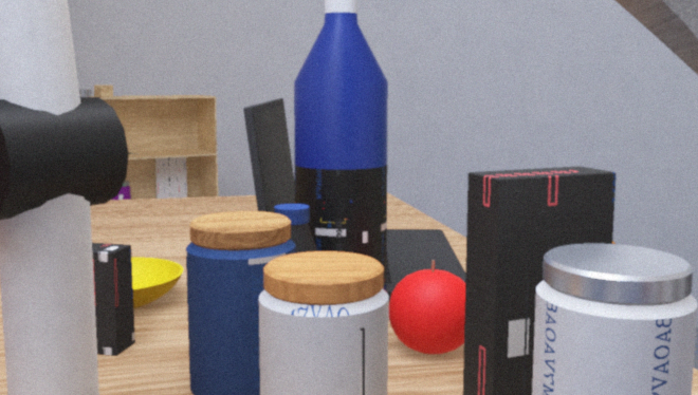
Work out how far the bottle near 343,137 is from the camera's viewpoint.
64.5 cm
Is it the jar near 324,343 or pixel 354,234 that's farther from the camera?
pixel 354,234
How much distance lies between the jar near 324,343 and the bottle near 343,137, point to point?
26.6 cm
